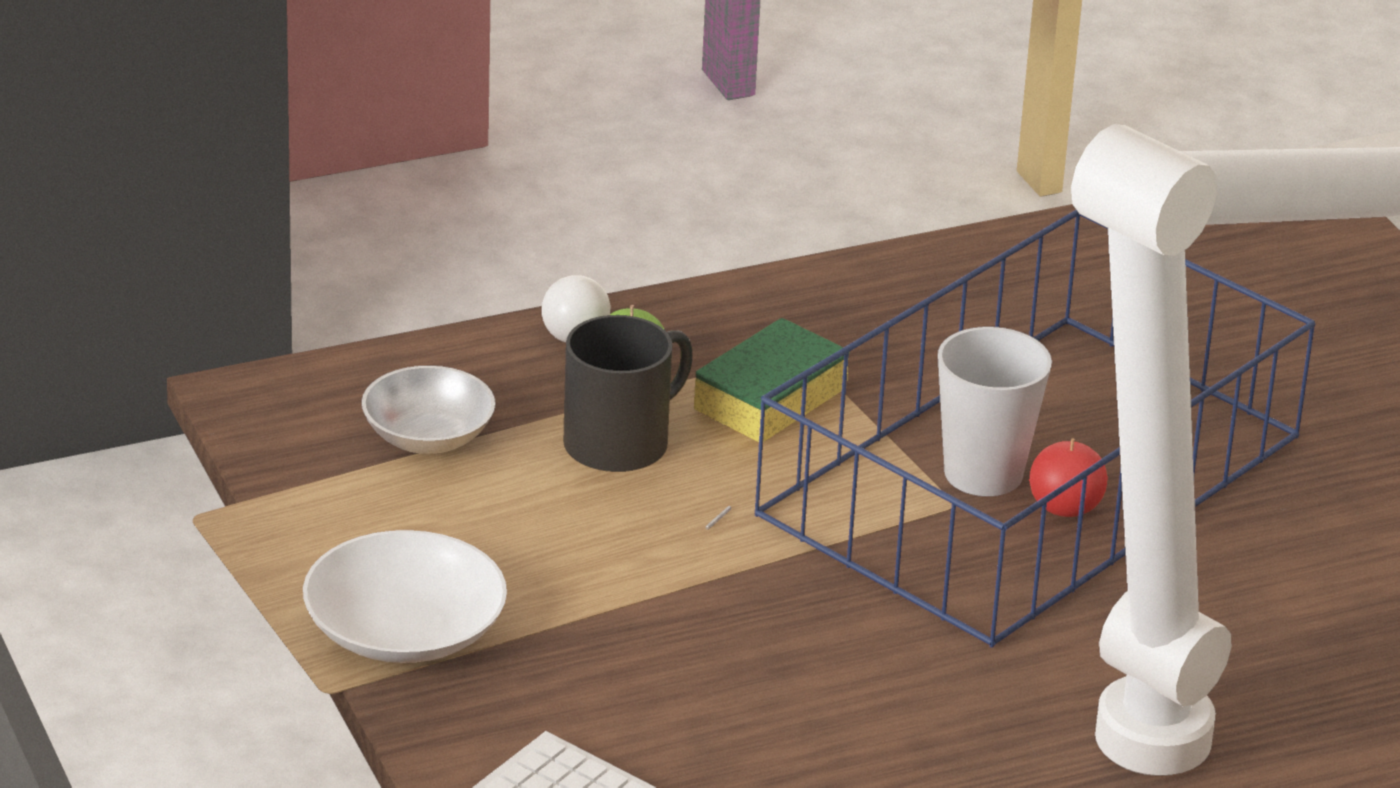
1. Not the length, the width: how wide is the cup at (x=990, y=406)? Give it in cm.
8 cm.
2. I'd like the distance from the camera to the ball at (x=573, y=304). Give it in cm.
348 cm.
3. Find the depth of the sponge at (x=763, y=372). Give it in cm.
342 cm.
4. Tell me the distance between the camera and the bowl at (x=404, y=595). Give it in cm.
321 cm.
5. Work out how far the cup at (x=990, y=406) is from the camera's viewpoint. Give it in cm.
329 cm.
